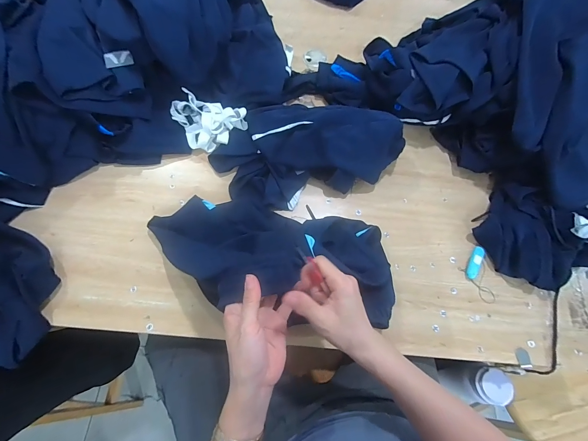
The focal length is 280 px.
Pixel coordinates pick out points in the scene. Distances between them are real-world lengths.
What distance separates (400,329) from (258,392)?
0.992 ft

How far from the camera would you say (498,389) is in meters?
0.52

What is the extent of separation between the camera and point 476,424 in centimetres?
30.0

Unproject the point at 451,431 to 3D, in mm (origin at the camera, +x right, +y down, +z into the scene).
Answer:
(170, 228, 300)

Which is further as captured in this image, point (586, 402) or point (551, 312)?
point (586, 402)

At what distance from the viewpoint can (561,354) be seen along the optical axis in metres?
0.47

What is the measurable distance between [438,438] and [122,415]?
1215mm

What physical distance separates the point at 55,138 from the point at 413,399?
0.71 metres

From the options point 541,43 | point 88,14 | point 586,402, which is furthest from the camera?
point 586,402

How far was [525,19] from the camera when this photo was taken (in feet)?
1.65

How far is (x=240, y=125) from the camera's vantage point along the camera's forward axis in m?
0.61

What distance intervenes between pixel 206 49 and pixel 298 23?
1.238 ft

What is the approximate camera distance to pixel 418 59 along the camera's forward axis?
1.861 ft

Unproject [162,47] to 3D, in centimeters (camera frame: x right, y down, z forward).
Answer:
(-24.2, -31.7, 51.1)

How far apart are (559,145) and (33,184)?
96.8 centimetres

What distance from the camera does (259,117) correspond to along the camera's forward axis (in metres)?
0.62

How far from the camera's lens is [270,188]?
1.838 feet

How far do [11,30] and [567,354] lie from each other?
1136mm

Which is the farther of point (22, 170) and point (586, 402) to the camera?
point (586, 402)

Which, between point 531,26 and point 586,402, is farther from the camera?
point 586,402

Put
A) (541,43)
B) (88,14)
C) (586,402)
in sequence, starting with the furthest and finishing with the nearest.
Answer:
(586,402), (88,14), (541,43)

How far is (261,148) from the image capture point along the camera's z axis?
0.58 m

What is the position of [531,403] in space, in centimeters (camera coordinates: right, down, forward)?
(52.1, 40.2, 60.9)
